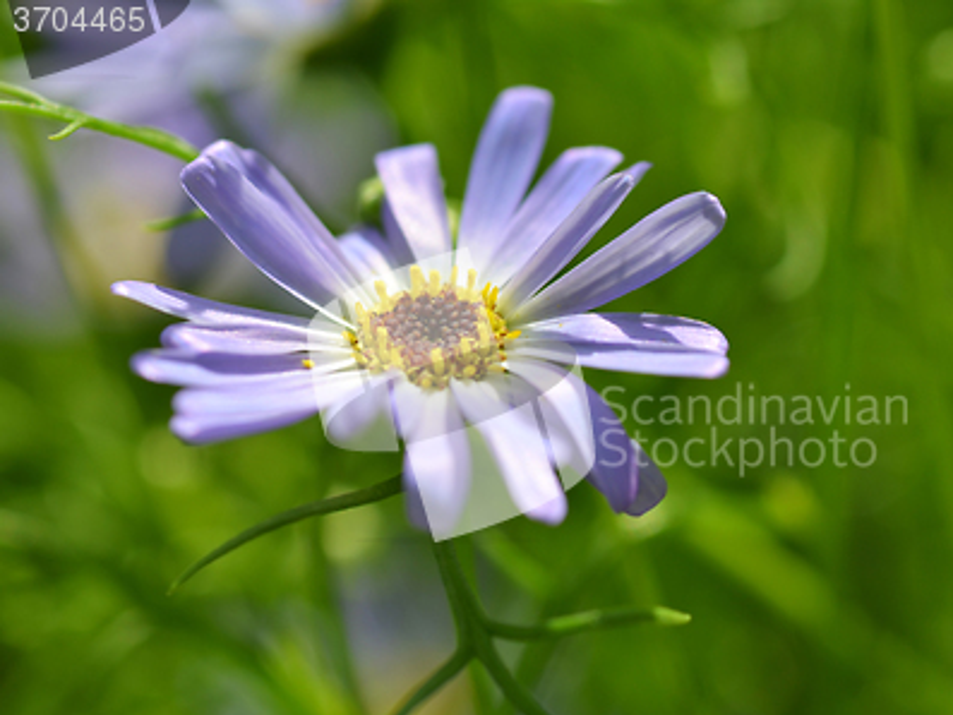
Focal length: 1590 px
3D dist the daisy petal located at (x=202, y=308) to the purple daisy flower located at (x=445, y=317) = 0.012 m
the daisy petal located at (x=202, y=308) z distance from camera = 0.068 m
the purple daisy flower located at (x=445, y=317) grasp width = 0.027 m
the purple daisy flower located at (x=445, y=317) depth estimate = 0.075 m
